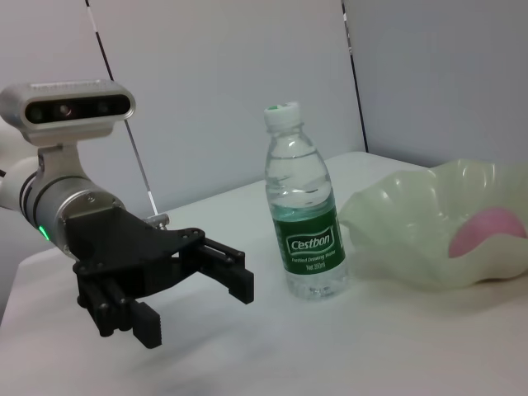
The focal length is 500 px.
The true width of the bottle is fifty-seven millimetres.
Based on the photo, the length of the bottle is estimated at one hundred seventy-eight millimetres.
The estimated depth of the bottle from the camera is four hundred twenty-eight millimetres.
